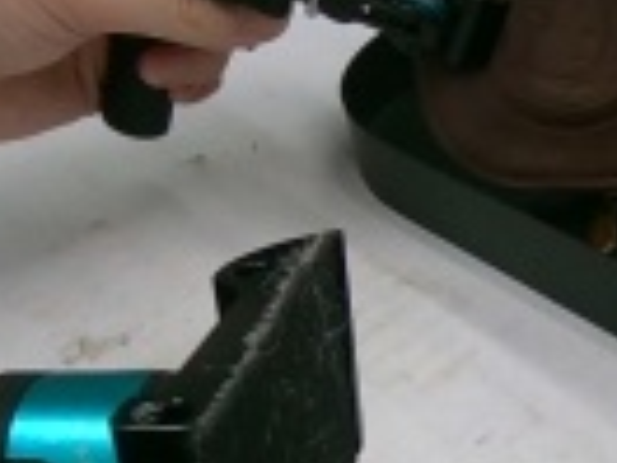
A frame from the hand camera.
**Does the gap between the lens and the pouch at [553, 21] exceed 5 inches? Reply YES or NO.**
YES

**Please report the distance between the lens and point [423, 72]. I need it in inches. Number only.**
13.2

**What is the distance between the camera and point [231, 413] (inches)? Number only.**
3.2

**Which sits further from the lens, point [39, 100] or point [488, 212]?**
point [39, 100]

